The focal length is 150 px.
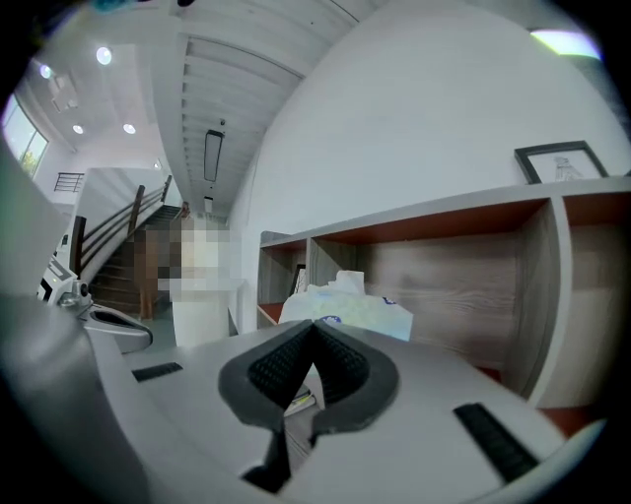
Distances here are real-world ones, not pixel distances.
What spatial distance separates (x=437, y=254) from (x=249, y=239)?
4.227ft

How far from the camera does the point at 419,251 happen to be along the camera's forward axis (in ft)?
0.755

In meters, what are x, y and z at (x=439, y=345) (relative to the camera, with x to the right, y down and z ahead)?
(0.200, 0.156, 0.177)

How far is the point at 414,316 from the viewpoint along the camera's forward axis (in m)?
0.222

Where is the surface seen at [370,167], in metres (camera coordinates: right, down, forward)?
(0.128, -0.196, 0.318)

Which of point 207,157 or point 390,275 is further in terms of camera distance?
point 207,157

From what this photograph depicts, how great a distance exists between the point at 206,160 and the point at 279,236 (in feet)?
6.991

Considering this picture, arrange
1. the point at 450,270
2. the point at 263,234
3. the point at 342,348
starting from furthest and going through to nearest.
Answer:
the point at 263,234, the point at 450,270, the point at 342,348

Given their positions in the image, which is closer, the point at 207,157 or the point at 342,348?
the point at 342,348

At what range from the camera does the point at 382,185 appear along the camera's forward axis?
29.2 centimetres

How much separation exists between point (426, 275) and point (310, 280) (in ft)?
0.659

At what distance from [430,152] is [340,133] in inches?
12.41

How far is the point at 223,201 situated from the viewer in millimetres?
3739

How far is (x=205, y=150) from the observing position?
1.413m

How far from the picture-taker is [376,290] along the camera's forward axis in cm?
29.1

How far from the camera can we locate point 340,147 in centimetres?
40.7

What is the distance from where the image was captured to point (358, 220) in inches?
7.27
